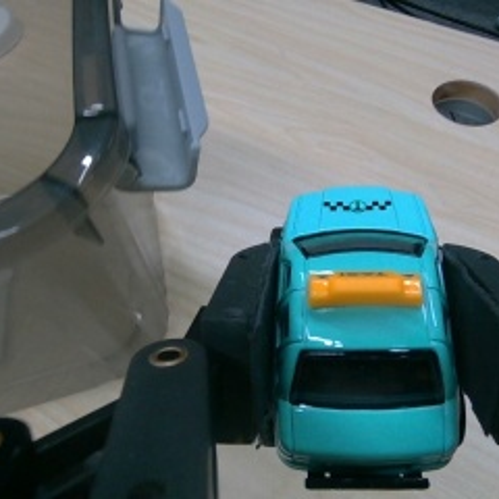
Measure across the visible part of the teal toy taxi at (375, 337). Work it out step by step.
True span: about 3.1 cm
Edge pixels: (277, 337), (450, 337)
Span in the image = 450 - 277 = 173 px
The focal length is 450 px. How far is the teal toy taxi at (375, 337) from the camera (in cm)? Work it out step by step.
Distance = focal length * true span / span in the image = 450 * 3.1 / 173 = 8.1 cm
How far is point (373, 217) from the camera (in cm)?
9.9
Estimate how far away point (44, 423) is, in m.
0.196
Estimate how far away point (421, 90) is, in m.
0.323
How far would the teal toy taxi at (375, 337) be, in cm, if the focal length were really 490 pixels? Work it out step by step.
Distance = focal length * true span / span in the image = 490 * 3.1 / 173 = 8.8 cm
